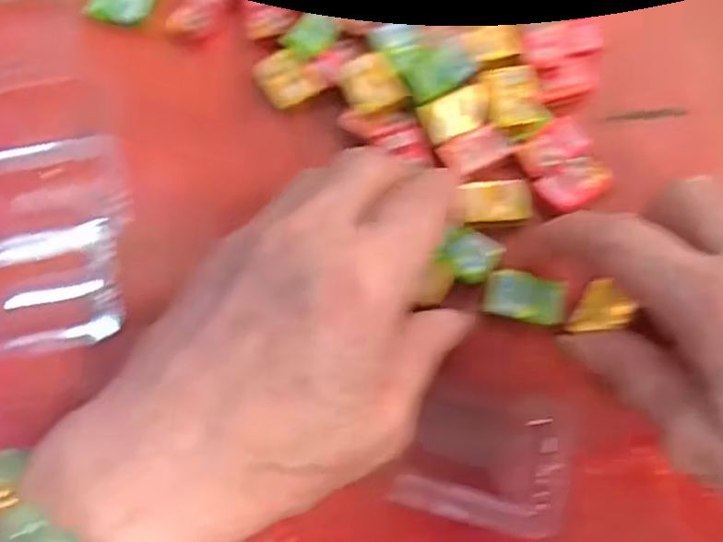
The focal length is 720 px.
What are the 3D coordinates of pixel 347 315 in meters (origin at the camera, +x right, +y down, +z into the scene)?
(-0.004, 0.012, 0.186)

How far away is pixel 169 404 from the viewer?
0.180m

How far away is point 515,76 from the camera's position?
0.928 feet

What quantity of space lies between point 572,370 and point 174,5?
0.740 feet

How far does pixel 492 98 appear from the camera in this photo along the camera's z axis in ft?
0.922

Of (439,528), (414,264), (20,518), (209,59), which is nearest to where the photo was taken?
(20,518)

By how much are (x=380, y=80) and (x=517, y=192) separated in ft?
0.231

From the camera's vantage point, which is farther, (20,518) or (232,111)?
(232,111)

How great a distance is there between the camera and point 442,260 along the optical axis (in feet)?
0.874

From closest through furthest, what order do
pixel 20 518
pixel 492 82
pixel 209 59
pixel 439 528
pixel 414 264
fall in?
pixel 20 518, pixel 414 264, pixel 439 528, pixel 492 82, pixel 209 59

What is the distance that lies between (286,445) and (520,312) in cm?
11.8

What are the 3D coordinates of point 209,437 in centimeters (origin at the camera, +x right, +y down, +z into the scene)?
(-3.8, 4.1, 17.7)

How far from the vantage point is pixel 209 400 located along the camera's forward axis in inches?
7.05

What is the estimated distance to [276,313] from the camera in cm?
18.7

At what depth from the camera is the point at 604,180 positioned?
0.277 m

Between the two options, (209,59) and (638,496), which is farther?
(209,59)

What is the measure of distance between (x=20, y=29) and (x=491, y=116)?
206mm

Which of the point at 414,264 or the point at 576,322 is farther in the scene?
the point at 576,322

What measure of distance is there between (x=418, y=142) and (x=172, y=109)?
0.108 metres

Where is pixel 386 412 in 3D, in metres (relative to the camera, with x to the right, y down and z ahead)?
(0.007, 0.041, 0.206)

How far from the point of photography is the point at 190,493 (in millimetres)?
174

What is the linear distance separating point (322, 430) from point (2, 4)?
0.253 meters

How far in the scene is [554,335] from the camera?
26.2 centimetres
